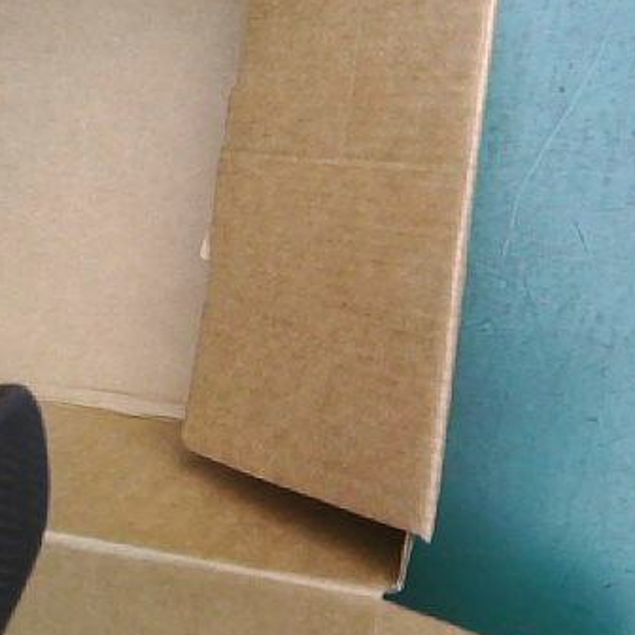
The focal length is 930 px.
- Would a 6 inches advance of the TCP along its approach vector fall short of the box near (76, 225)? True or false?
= True.
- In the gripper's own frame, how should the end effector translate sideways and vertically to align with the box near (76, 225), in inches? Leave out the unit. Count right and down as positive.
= [-4.7, 2.3]
